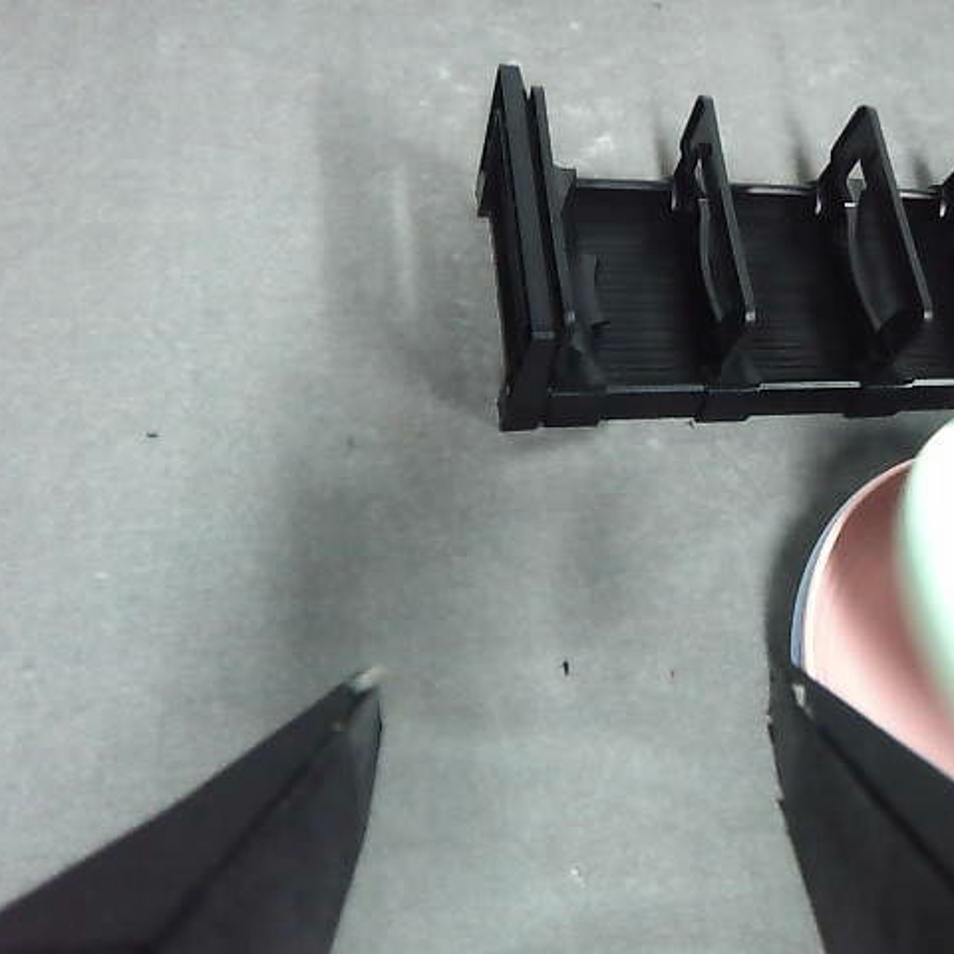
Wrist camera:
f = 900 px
**how far is the black rack near (696, 297) off the gripper centerline, left or right? Answer in centimeters.**
About 5.3 cm to the right, I think.

**Tell me how far into the scene the black rack near (696, 297) sits, measured from the camera. Answer in centimeters.**
Approximately 40.6 cm.

